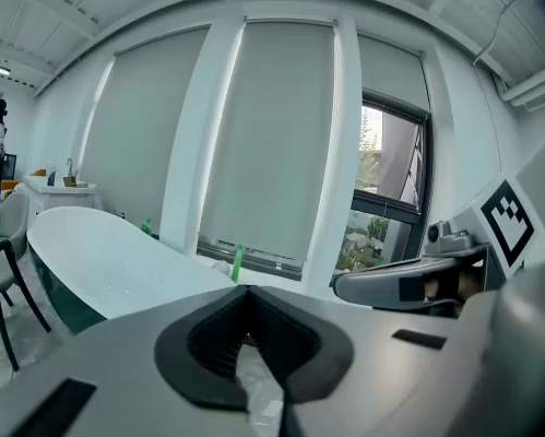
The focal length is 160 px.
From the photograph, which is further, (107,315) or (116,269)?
(116,269)

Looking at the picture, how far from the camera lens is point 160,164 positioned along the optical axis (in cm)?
103.2

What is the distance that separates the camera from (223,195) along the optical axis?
1.04 meters

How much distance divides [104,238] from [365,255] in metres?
2.03

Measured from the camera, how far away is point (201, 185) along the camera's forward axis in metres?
0.98

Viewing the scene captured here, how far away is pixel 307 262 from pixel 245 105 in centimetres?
115.3

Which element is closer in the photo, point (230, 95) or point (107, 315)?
point (107, 315)

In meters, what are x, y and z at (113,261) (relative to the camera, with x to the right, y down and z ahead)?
(-1.063, 0.321, 0.797)

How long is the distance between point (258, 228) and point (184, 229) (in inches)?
18.38

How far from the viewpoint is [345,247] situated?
4.414 feet

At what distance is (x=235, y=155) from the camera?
3.293 ft

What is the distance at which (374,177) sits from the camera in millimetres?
1171

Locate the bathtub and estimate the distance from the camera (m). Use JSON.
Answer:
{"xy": [113, 260], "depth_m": 0.799}

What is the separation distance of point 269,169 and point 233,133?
349 mm

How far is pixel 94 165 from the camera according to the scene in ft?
3.41

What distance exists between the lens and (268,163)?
100.3cm

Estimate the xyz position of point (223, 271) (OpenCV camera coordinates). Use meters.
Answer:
(-0.295, 0.331, 0.964)
